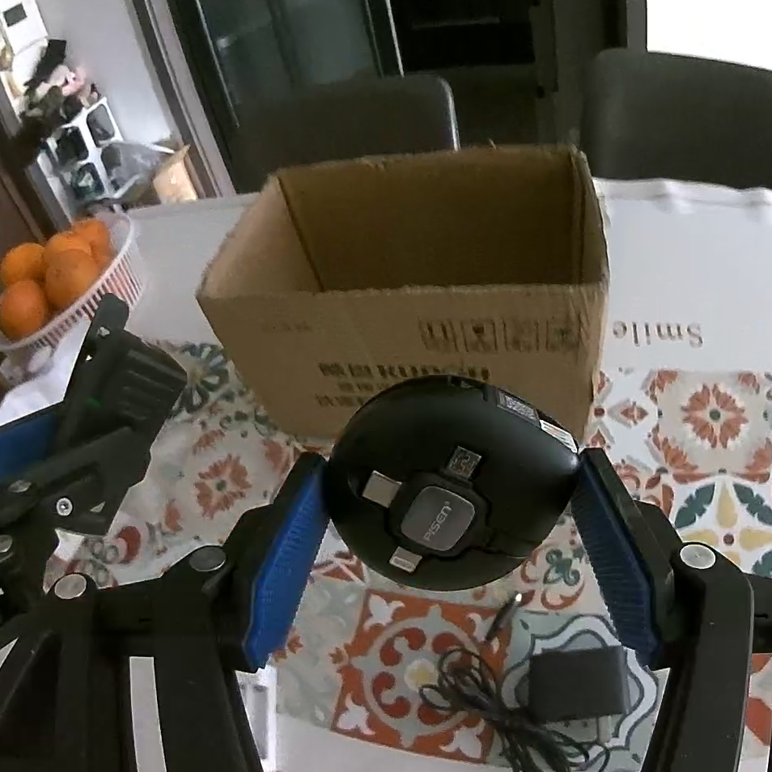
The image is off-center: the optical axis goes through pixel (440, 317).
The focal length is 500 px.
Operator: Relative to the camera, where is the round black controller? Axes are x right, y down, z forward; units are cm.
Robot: (0.0, 3.0, 10.2)
